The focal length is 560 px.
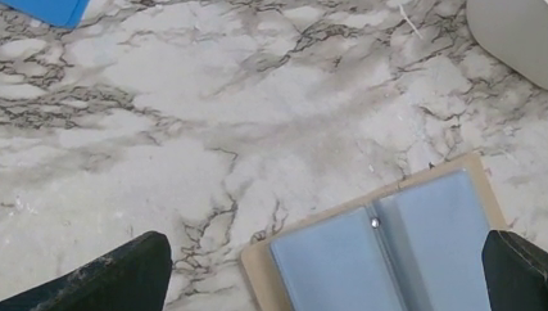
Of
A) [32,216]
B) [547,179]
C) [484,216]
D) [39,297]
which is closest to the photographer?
[39,297]

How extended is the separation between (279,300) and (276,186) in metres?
0.063

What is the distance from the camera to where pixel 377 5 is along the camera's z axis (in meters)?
0.346

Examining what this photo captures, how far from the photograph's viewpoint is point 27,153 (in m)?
0.304

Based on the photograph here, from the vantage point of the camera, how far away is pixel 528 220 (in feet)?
1.107

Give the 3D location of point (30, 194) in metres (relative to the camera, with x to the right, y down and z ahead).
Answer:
(-0.121, 0.020, 0.301)

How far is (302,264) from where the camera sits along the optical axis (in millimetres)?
297

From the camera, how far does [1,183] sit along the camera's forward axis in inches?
11.80

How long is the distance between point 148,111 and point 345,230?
12.6 centimetres

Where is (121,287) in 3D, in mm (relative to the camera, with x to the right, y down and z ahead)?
(-31, 27, 120)

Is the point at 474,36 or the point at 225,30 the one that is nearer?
the point at 225,30

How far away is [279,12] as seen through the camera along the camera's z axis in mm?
336

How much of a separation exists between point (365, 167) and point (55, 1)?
0.191 meters

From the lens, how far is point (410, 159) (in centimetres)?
33.3

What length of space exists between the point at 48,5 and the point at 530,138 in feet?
0.971

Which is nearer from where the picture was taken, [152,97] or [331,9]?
[152,97]

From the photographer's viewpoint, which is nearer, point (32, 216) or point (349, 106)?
point (32, 216)

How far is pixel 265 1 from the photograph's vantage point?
0.336m

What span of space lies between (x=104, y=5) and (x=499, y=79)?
0.243 metres

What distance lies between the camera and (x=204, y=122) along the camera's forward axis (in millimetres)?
319

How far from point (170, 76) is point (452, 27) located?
0.179 metres

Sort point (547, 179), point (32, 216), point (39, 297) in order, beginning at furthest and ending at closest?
point (547, 179) > point (32, 216) > point (39, 297)

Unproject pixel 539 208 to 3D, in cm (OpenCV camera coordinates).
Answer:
(17.3, 3.4, 34.0)
